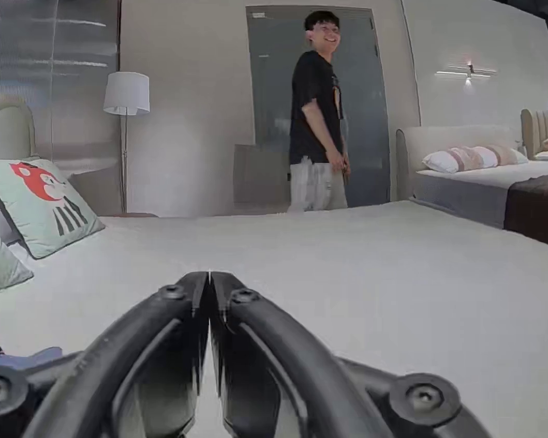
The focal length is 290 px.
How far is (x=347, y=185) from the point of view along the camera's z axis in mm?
3057

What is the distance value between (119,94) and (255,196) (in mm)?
1258

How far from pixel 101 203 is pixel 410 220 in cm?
224.1

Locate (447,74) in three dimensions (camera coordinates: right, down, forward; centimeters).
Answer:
(218.4, -156.6, 290.8)

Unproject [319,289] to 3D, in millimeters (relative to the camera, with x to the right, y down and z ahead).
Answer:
(99, 153, 626)

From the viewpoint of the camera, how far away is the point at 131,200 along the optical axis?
105.61 inches

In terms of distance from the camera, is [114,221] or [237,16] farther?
[237,16]

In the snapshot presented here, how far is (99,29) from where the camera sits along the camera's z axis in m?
1.906

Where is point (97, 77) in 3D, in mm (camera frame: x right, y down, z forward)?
(-1499, -1172, 1976)

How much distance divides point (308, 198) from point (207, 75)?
1770 mm

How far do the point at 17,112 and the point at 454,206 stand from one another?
306.9cm

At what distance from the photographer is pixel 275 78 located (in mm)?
2689

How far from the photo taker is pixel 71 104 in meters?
1.641

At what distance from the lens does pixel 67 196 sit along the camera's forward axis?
2.999 ft

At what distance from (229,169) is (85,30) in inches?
72.95

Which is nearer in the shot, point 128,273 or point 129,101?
point 128,273

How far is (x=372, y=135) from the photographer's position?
297.3cm

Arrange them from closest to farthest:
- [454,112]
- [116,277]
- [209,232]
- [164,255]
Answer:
[116,277], [164,255], [209,232], [454,112]

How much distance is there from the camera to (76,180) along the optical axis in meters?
1.783

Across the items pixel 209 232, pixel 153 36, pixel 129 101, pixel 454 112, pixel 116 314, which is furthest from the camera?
pixel 454 112

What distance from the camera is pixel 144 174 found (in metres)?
2.656

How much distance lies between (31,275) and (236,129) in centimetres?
241.6

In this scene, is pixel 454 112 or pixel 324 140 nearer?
pixel 324 140
